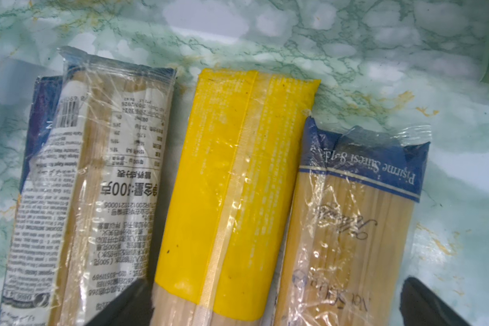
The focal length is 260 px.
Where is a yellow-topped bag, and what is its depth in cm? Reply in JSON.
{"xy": [229, 205], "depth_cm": 15.9}
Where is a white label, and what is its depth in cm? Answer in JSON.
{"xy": [46, 194], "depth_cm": 15.2}
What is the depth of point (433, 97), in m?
0.17
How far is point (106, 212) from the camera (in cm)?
15.8
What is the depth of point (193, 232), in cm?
16.1
